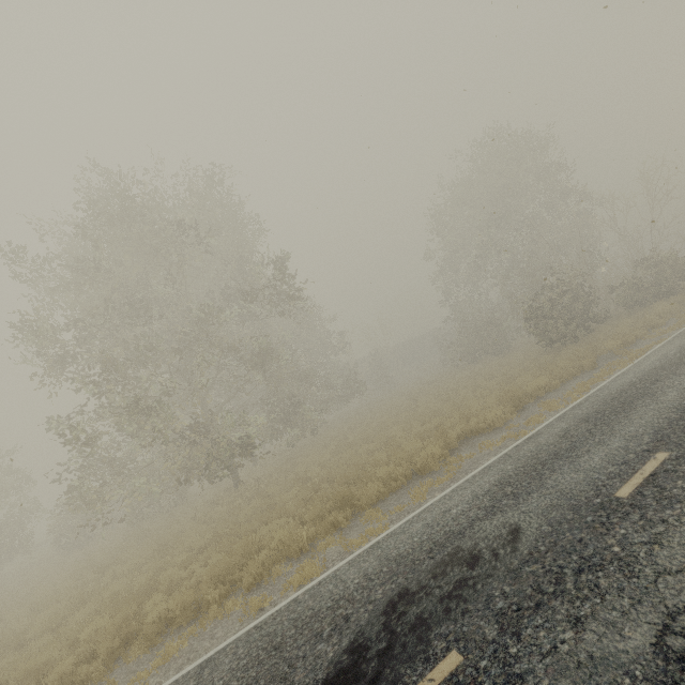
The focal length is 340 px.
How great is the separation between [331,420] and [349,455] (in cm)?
1871

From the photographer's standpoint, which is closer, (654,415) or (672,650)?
(672,650)

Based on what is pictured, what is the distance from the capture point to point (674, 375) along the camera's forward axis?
9125 mm

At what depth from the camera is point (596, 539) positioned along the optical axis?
4613 mm

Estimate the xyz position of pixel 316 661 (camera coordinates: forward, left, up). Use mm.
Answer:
(4594, 352, -4285)

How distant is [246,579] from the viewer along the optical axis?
7.93 metres

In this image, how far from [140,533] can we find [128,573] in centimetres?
601

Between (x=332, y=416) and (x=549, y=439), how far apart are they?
96.5 feet

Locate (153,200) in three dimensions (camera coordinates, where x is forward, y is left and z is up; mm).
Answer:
(17656, 9739, 7311)

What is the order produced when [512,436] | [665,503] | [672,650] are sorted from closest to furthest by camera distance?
[672,650]
[665,503]
[512,436]

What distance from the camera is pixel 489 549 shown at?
5.34 m

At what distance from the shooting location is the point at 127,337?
709 inches

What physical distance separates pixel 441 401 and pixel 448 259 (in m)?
18.1

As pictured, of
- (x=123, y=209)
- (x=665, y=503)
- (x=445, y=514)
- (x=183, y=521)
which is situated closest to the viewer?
(x=665, y=503)

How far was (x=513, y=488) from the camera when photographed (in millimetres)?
6906

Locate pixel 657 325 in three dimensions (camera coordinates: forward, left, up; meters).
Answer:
(16.45, -15.14, 0.80)

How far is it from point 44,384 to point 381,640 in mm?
16227

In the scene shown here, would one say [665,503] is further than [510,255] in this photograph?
No

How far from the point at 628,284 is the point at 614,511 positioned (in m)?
22.9

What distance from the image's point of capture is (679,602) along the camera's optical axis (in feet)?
11.2

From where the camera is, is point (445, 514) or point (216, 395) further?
point (216, 395)

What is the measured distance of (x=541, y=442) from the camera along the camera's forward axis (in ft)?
28.3
